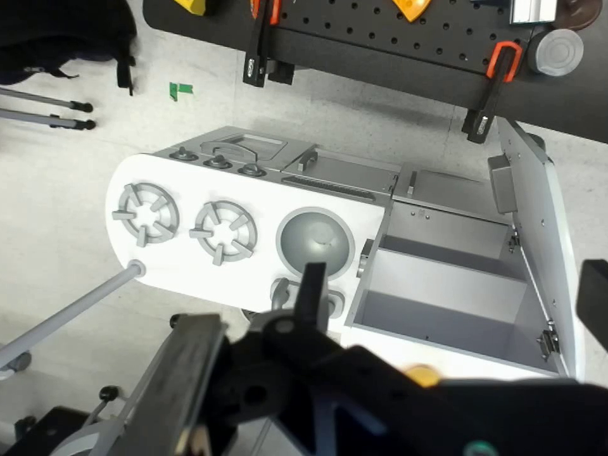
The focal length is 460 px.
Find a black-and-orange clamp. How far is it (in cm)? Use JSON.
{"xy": [502, 68], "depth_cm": 49.0}
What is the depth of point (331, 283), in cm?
100.4
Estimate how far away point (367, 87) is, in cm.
126.1
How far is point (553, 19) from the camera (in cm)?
44.8
